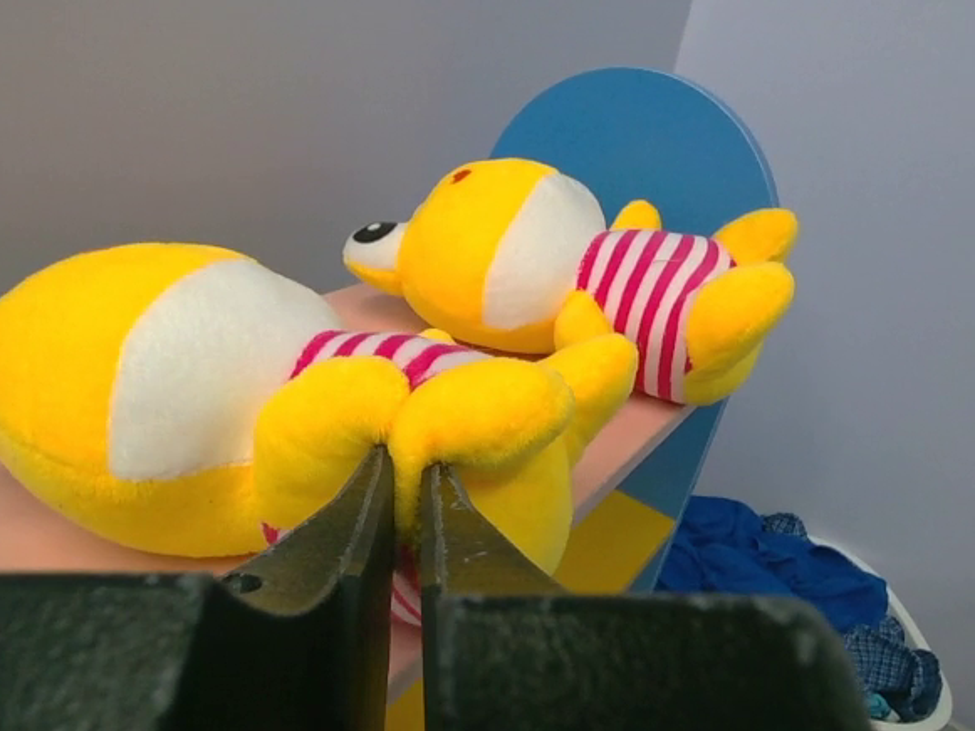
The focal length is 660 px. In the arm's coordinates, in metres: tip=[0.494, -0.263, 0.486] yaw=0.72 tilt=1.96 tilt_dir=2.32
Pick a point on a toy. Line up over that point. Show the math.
Toy: pixel (505, 255)
Spot straight below the gripper: (413, 464)
Gap right in the image: about 0.033 m
Gap up in the image: about 0.155 m
Image right, in the arm's axes = (cos(yaw), sin(yaw)) = (cos(0.72), sin(0.72)) = (0.752, 0.659)
Image up, in the arm's axes = (-sin(yaw), cos(yaw)) = (-0.659, 0.752)
Move = gap right * image right + gap up * image up = 0.033 * (0.752, 0.659) + 0.155 * (-0.659, 0.752) = (-0.077, 0.138) m
Target = tip + move = (0.494, -0.263) + (-0.077, 0.138) = (0.417, -0.125) m
Length of the move = sqrt((-0.077)^2 + 0.138^2) = 0.158 m
Lined up before the move (within 0.02 m)? 0.158 >= 0.02, so no
